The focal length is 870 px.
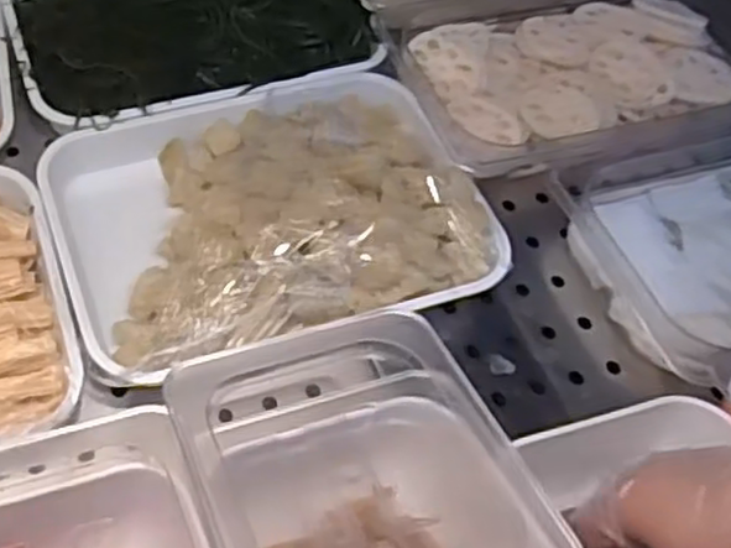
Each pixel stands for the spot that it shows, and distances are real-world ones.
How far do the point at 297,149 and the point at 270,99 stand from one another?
0.168ft

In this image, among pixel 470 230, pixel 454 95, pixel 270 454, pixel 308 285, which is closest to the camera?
pixel 270 454

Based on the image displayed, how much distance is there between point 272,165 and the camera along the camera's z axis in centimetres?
59.7

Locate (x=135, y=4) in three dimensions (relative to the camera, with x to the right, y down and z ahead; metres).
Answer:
(-0.179, -0.211, 0.642)

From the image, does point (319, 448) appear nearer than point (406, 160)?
Yes

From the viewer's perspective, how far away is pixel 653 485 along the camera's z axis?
0.460 m

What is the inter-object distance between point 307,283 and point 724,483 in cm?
23.5

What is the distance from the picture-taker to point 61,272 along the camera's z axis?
0.528m

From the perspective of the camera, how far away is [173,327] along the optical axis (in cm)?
52.0

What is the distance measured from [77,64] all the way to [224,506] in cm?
33.9

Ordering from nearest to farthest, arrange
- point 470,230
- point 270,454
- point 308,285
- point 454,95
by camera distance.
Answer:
point 270,454 < point 308,285 < point 470,230 < point 454,95

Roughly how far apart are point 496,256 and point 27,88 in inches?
14.04

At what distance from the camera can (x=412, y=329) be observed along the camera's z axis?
512 millimetres

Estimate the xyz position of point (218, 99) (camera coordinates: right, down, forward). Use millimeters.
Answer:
(-111, -131, 637)

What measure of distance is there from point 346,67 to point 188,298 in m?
0.254

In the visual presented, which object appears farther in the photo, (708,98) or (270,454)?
(708,98)

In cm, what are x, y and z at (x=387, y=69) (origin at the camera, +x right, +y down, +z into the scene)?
(1.5, -16.1, 68.9)

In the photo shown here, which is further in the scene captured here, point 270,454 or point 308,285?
point 308,285

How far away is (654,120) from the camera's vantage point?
0.724 meters

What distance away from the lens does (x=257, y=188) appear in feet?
1.911

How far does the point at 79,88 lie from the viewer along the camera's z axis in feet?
1.913

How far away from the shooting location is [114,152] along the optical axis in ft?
1.999

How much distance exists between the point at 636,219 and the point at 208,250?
0.318m
